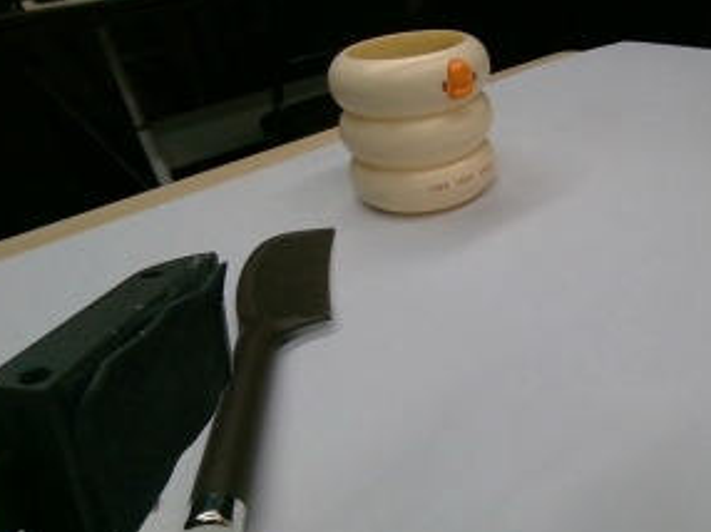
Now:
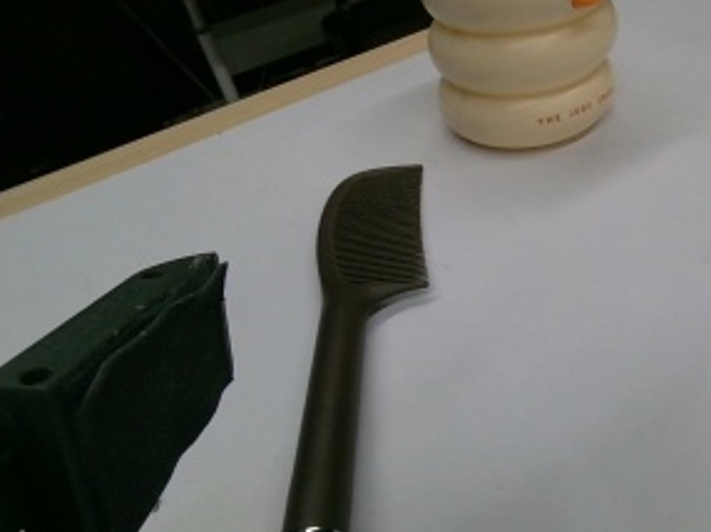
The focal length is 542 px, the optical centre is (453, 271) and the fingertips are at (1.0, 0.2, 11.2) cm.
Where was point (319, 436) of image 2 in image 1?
[226, 430]
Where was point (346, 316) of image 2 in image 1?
[258, 343]
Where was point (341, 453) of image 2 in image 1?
[245, 443]
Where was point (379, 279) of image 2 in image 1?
[290, 314]
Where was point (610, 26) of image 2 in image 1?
[486, 113]
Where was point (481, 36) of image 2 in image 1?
[381, 121]
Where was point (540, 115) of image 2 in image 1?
[432, 184]
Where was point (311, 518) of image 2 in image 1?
[216, 489]
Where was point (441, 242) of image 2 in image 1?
[346, 287]
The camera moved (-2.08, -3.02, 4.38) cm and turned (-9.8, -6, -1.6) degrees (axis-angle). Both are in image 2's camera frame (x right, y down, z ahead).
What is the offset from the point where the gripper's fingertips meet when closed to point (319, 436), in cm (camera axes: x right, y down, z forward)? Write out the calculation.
In image 1: (226, 430)
Lens distortion: small
Without the rotation = (226, 430) rotated by (9.8, 6, 1.6) degrees = (294, 324)
Disparity in y = 324 - 436 = -112 px
Pixels from centre = 324 - 271 = 53 px
Depth = (focal length × move down - pixels from centre × move ahead) / disparity = (542 × (-3.02) - 53 × 4.38) / (-112) = (-1636.84 - 232.14) / (-112) = -1868.98 / (-112) = 16.7 cm
Right of the camera = (x - centre x) × depth / focal length = (319 - 453) × 16.7 / 542 = -4.1 cm
Down from the camera = (y - centre y) × depth / focal length = (436 - 271) × 16.7 / 542 = 5.1 cm
Offset = (right, down, depth) - fingertips = (-4.1, 5.1, 16.7) - (1.0, 0.2, 11.2) = (-5.1, 4.9, 5.5) cm
Between the fingers? no
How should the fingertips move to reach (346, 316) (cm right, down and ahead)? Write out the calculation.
In image 1: (258, 343)
Lens distortion: small
Without the rotation = (258, 343) rotated by (9.8, 6, 1.6) degrees = (321, 245)
Disparity in y = 245 - 316 = -71 px
Pixels from centre = 245 - 271 = -26 px
Depth = (focal length × move down - pixels from centre × move ahead) / disparity = (542 × (-3.02) - (-26) × 4.38) / (-71) = (-1636.84 - (-113.88)) / (-71) = -1522.96 / (-71) = 21.5 cm
Right of the camera = (x - centre x) × depth / focal length = (346 - 453) × 21.5 / 542 = -4.2 cm
Down from the camera = (y - centre y) × depth / focal length = (316 - 271) × 21.5 / 542 = 1.8 cm
Offset = (right, down, depth) - fingertips = (-4.2, 1.8, 21.5) - (1.0, 0.2, 11.2) = (-5.2, 1.6, 10.3) cm
Between the fingers? no
